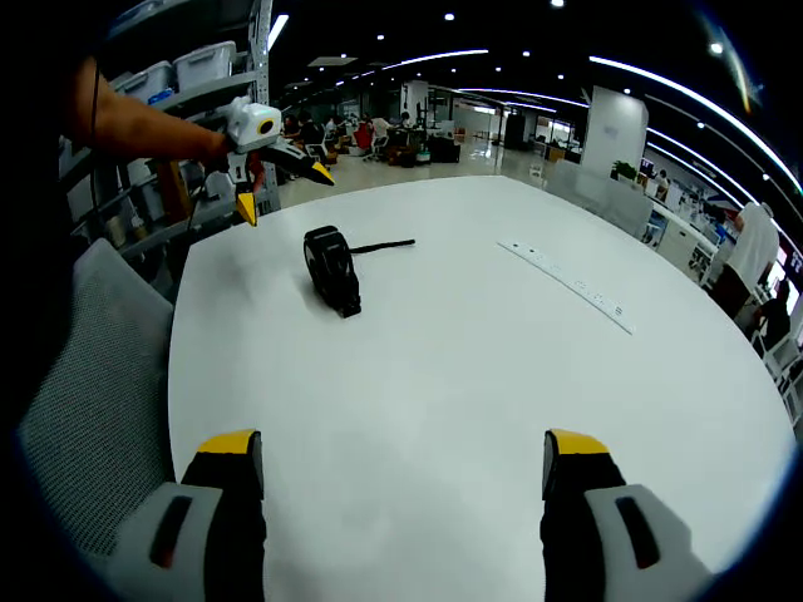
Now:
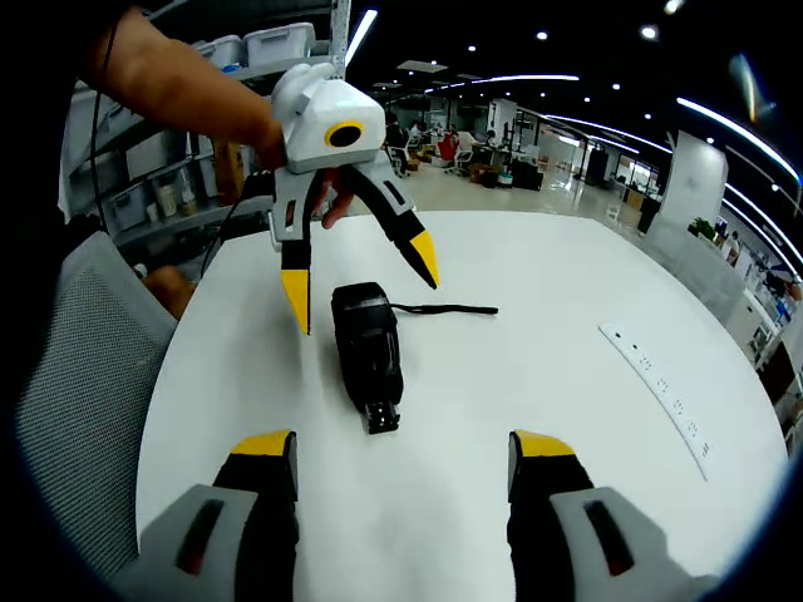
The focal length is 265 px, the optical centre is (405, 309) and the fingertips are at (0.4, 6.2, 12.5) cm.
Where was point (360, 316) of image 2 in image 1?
[325, 240]
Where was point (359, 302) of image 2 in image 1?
[323, 234]
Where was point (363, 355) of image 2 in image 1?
[331, 260]
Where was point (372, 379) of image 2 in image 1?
[338, 277]
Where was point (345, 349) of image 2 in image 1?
[318, 264]
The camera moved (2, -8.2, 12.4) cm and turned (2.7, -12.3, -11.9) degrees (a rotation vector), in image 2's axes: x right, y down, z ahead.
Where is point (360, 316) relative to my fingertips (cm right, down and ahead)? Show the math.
Same point in image 1: (325, 240)
Lens distortion: too large to triangulate
Depth: about 18.4 cm
Right of the camera = (x - centre x) * depth / focal length = (360 - 405) * 18.4 / 265 = -3.1 cm
Down from the camera = (y - centre y) * depth / focal length = (316 - 309) * 18.4 / 265 = 0.5 cm
From the fingertips = (right, down, depth) - fingertips = (-3.1, 0.5, 18.4) - (0.4, 6.2, 12.5) = (-3.5, -5.7, 5.9) cm
Between the fingers? no
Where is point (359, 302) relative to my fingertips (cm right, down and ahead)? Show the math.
Same point in image 1: (323, 234)
Lens distortion: too large to triangulate
Depth: about 18.8 cm
Right of the camera = (x - centre x) * depth / focal length = (359 - 405) * 18.8 / 265 = -3.3 cm
Down from the camera = (y - centre y) * depth / focal length = (302 - 309) * 18.8 / 265 = -0.5 cm
From the fingertips = (right, down, depth) - fingertips = (-3.3, -0.5, 18.8) - (0.4, 6.2, 12.5) = (-3.7, -6.7, 6.3) cm
Between the fingers? no
